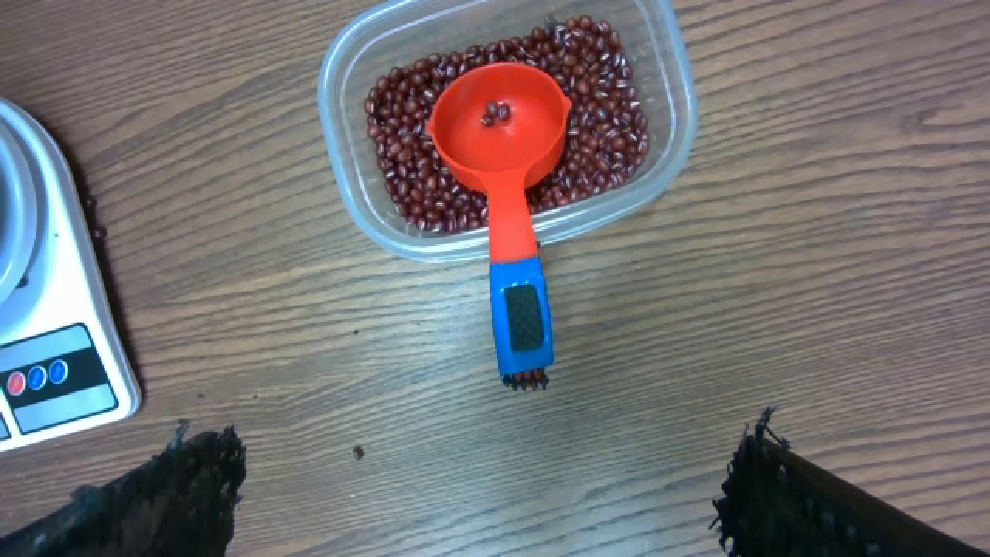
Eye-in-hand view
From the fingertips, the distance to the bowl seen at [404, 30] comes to 20.1 cm.
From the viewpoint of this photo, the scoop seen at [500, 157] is 25.6 cm away.
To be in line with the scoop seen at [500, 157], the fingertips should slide 0.4 cm right.
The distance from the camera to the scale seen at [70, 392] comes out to 29.9 cm.
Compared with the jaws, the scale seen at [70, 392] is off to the left.
